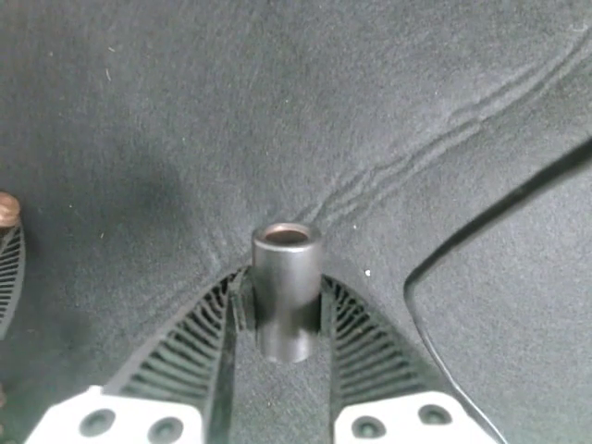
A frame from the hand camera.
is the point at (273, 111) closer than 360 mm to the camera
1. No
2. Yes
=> 2
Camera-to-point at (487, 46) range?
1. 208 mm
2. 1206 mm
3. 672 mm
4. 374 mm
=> 1
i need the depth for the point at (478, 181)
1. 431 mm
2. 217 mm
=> 2
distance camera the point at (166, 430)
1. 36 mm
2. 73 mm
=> 2
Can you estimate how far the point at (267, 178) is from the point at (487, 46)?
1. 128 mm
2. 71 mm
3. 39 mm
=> 1
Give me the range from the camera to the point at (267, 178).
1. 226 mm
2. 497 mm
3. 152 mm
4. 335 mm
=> 1
